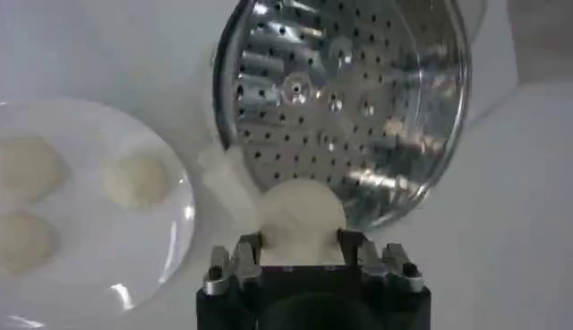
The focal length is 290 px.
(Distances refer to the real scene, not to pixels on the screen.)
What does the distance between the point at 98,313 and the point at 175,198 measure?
20.7 cm

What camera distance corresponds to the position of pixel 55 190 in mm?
384

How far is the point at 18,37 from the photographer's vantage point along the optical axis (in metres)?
0.345

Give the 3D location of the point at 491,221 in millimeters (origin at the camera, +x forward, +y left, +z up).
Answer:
(768, -538, -139)

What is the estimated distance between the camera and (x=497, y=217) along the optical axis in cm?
77.5

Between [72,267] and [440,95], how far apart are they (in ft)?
1.829

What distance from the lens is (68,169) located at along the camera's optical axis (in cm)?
38.4

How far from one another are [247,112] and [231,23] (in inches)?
3.55

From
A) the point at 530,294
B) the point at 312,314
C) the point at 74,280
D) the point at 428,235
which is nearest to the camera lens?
the point at 312,314

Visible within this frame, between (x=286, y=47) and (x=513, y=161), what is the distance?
0.737 meters

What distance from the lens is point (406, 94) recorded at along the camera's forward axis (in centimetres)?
40.5

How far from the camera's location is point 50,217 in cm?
38.8

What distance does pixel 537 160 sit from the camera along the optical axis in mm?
798

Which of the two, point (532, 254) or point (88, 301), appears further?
point (532, 254)

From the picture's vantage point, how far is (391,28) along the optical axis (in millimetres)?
375

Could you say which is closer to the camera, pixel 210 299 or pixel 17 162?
pixel 210 299

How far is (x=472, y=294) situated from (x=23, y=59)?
105.3 centimetres

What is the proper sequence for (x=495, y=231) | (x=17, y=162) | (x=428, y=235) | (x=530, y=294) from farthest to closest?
(x=530, y=294) > (x=495, y=231) > (x=428, y=235) > (x=17, y=162)

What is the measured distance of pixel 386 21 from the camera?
37.0 centimetres

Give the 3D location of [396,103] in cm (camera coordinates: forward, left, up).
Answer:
(40.2, -14.9, 9.0)

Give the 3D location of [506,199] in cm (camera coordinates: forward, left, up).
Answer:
(77.5, -58.5, -8.1)

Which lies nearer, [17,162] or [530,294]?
[17,162]

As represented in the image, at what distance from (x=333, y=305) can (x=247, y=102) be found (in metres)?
0.257
